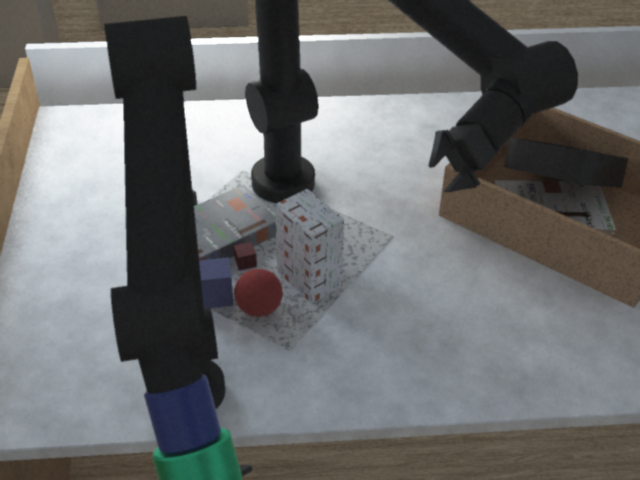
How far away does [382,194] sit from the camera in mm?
1809

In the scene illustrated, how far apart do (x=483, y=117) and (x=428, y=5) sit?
20.2 cm

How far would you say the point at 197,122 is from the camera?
6.501ft

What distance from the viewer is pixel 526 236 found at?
165.3cm

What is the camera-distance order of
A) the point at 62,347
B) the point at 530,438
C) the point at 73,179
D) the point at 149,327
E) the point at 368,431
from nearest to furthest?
1. the point at 149,327
2. the point at 368,431
3. the point at 62,347
4. the point at 73,179
5. the point at 530,438

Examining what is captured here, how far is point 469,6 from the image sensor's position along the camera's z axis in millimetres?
1345

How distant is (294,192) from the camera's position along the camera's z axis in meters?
1.764

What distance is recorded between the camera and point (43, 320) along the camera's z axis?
1.552 meters

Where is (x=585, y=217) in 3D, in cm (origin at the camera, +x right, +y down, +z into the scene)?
(50.9, -4.3, 174.5)

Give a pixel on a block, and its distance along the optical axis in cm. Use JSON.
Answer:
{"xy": [216, 283], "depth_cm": 153.7}

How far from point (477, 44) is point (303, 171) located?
1.832 ft

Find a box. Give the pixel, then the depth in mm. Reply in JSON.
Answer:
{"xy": [309, 245], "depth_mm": 1497}

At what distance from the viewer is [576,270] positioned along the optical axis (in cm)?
162.4

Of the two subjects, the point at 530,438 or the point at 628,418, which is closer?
the point at 628,418

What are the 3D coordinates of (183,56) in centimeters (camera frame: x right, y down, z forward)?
(-13.6, -18.3, 90.7)

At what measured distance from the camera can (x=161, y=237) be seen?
0.910m

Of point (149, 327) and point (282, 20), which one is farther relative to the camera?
point (282, 20)

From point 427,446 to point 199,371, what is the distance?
139.7 cm

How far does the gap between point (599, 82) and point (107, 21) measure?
7.093 feet
